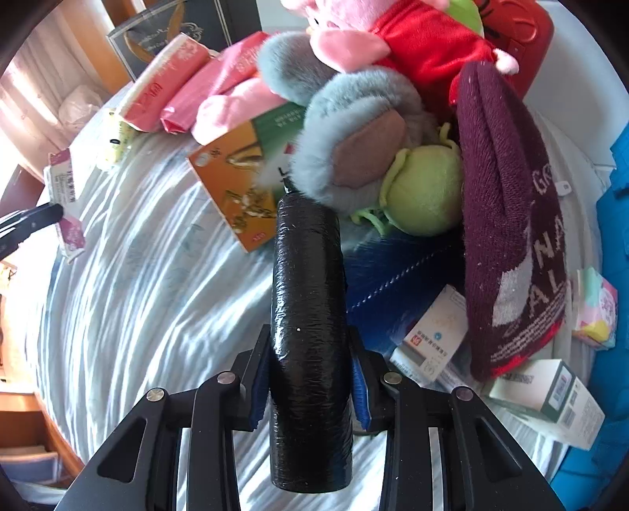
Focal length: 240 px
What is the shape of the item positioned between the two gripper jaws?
The item is an elongated cylinder.
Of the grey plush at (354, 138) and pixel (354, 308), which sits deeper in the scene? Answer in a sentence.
It would be pixel (354, 308).
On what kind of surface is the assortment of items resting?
A shiny, wrinkled silvery-white covering
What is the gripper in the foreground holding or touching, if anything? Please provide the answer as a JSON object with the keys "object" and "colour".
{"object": "plastic-wrapped roll", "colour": "black"}
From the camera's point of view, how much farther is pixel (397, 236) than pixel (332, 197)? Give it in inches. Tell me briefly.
Something like 1.3 in.
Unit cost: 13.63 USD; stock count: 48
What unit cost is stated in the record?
13.63 USD
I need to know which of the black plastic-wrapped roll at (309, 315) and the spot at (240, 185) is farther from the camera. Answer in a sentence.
My answer is the spot at (240, 185).
